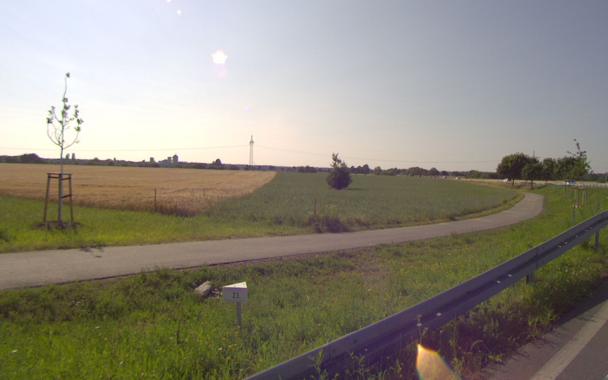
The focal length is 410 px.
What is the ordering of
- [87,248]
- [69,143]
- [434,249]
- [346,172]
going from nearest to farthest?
[87,248] < [434,249] < [69,143] < [346,172]

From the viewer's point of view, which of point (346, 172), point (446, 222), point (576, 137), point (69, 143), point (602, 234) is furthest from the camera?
point (346, 172)

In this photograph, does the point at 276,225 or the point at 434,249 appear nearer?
the point at 434,249

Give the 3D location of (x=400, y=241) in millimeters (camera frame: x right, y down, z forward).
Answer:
(3306, 1664, 14177)

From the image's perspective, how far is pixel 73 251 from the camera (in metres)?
9.24

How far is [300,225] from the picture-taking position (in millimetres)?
16966

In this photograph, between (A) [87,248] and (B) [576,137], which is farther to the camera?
(B) [576,137]

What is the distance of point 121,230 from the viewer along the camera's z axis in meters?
13.4

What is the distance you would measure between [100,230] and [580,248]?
42.8 ft

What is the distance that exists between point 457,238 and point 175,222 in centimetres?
1106

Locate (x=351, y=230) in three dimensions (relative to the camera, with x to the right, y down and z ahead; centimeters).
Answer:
(200, 162, 1722)

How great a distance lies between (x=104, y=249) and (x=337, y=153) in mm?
68028

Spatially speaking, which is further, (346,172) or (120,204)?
(346,172)

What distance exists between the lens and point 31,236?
10.8 metres

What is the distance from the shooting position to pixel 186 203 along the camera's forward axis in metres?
19.5

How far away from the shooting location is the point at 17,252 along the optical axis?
29.3 ft

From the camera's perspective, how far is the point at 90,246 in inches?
391

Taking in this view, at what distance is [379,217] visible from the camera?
69.0 feet

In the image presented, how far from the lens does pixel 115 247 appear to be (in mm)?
10011

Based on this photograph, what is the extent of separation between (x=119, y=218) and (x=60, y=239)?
18.9 feet

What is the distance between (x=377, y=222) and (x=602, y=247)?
42.2 feet

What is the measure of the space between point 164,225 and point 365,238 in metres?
7.45

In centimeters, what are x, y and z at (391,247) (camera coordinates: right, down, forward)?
(256, 160, 1211)
